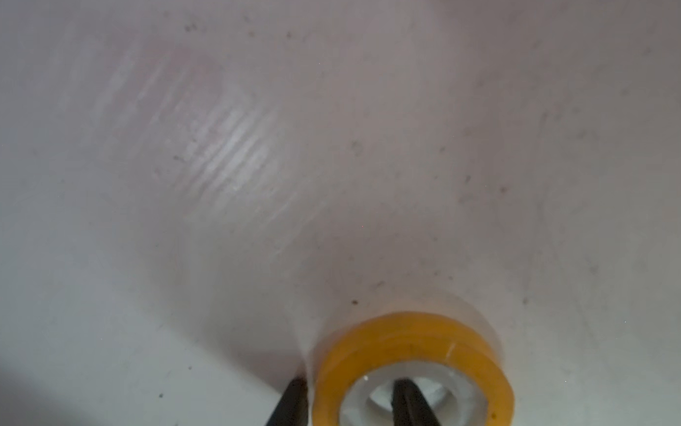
Of the spot at 28,294 and the spot at 504,134, the one farther from the camera is the spot at 28,294.
Of the spot at 661,79 and the spot at 499,319, the one farther from the camera is the spot at 499,319.
The actual distance between the spot at 619,148 and the spot at 28,294 is close to 14.4 centimetres.
The spot at 661,79 and the spot at 504,134 are 3.0 centimetres apart.
